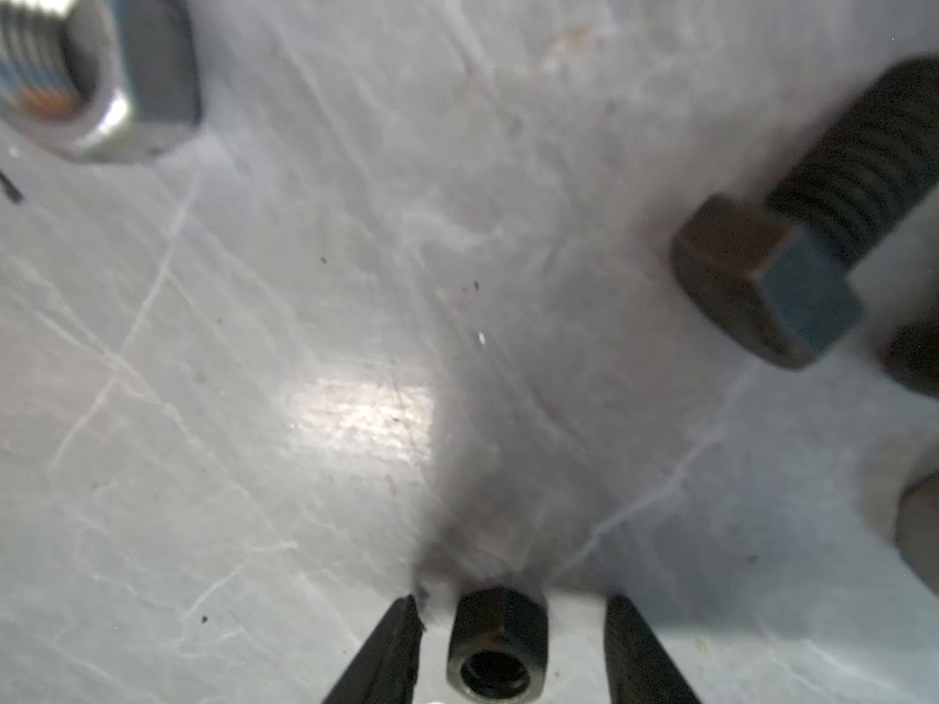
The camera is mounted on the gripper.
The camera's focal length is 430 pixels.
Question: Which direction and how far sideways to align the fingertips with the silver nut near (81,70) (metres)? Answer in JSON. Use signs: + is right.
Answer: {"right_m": -0.055}

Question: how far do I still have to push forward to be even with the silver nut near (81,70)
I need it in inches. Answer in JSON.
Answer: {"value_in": 0.2}

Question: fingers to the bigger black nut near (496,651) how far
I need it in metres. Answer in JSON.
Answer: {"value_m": 0.006}

